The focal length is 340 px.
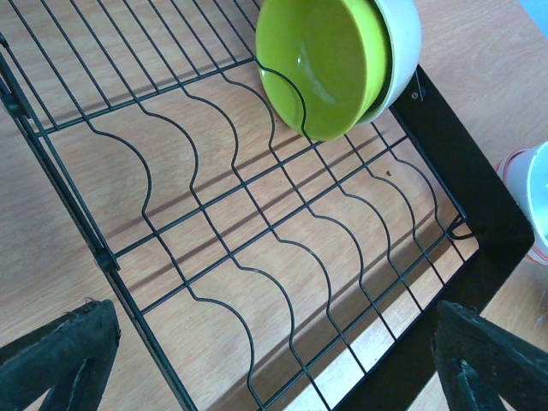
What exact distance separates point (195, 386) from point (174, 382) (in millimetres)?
15

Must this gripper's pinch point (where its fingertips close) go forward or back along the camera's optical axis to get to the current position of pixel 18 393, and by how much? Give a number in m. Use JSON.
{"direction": "back", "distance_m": 0.035}

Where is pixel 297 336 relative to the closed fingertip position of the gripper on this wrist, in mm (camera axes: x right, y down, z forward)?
(19, 65, 153)

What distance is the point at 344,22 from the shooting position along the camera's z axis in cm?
24.8

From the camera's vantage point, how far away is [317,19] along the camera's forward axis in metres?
0.261

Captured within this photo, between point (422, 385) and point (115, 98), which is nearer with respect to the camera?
point (422, 385)

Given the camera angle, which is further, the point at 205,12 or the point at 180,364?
the point at 205,12

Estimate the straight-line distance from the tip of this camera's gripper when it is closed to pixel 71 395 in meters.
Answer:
0.053

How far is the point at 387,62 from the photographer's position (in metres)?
0.222

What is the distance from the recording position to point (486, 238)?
303mm

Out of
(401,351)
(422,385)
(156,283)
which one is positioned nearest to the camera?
(422,385)

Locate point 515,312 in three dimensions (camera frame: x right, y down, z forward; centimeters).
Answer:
(24.4, 11.0, 33.2)

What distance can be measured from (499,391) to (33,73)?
304 mm

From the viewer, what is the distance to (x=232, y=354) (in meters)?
0.229

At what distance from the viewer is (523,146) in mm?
419

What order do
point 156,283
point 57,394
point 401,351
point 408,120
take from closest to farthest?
point 57,394, point 156,283, point 401,351, point 408,120

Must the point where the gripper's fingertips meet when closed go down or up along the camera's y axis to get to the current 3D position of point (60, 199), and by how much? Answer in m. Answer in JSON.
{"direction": "up", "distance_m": 0.036}

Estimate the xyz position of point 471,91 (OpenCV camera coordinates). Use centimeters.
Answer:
(25.0, -14.0, 41.5)

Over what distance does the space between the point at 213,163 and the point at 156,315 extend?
11.8 cm

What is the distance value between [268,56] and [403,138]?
160 mm

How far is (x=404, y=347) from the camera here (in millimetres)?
250

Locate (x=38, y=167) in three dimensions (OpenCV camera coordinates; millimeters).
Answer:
(-154, -24, 220)

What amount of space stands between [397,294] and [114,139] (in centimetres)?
26.1

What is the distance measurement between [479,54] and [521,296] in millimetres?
316

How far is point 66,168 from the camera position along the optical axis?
0.226m

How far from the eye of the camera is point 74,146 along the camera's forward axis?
0.762 feet

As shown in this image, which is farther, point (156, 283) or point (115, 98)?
point (115, 98)
